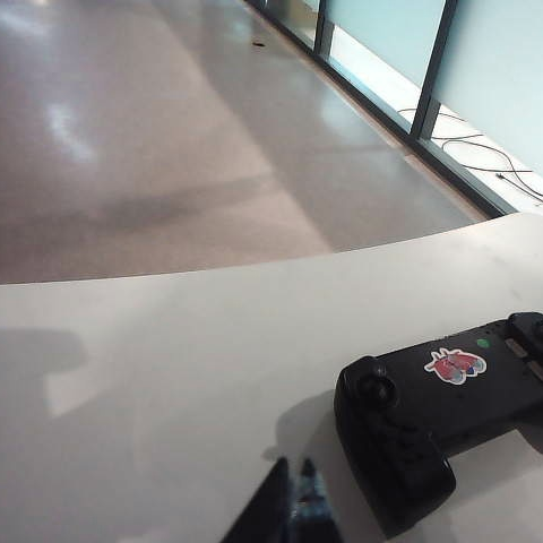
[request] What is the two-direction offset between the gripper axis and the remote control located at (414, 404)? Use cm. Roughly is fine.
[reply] 6 centimetres right; 17 centimetres down
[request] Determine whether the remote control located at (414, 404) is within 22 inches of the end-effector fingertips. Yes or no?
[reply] yes
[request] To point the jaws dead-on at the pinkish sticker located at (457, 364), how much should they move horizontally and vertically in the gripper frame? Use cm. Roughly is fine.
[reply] 9 centimetres right; 17 centimetres down
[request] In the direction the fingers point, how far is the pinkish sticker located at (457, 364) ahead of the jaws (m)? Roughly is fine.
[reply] 0.24 metres
